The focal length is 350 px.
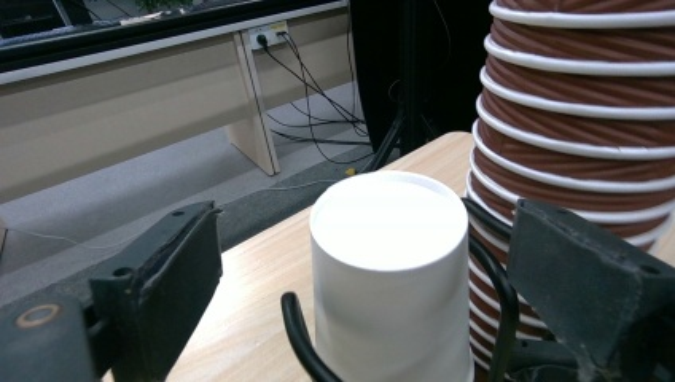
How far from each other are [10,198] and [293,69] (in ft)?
3.57

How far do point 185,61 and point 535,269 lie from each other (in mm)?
1384

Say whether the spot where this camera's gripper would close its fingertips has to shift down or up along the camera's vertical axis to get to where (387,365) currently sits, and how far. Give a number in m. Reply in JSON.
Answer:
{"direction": "down", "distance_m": 0.053}

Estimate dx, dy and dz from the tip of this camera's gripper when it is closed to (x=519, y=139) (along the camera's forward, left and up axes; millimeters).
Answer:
(23, -63, 28)

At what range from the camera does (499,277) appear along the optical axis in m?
0.11

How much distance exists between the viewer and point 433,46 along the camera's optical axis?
49.91 inches

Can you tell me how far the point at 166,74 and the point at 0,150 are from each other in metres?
0.54

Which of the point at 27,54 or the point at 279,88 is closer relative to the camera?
the point at 27,54

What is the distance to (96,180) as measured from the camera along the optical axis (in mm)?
1799

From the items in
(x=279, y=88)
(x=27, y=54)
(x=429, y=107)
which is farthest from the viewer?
(x=279, y=88)

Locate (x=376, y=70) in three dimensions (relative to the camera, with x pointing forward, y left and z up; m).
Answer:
(1.354, -0.153, 0.474)

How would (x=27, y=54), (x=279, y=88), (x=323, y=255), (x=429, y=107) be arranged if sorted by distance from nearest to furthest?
(x=323, y=255) → (x=27, y=54) → (x=429, y=107) → (x=279, y=88)

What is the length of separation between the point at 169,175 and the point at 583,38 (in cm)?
189.6

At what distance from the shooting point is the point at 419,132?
138.8 centimetres

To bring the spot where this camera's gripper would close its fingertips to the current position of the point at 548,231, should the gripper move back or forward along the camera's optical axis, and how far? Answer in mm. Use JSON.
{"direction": "back", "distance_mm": 32}

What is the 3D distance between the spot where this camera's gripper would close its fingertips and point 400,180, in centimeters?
2.4

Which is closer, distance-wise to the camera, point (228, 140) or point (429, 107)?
point (429, 107)

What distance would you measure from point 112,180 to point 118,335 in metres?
2.06

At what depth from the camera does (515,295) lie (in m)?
0.11

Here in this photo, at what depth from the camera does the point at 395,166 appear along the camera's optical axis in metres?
0.45

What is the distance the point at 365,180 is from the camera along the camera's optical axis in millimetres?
131

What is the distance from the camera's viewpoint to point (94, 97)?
44.33 inches

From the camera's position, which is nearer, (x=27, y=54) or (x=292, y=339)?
(x=292, y=339)

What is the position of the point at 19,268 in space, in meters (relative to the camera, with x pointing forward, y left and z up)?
(1.302, 1.206, -0.291)

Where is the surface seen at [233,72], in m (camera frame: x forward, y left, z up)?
(1.352, 0.409, 0.468)

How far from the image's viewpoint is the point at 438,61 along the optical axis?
1.28 meters

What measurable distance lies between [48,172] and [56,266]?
38.7 centimetres
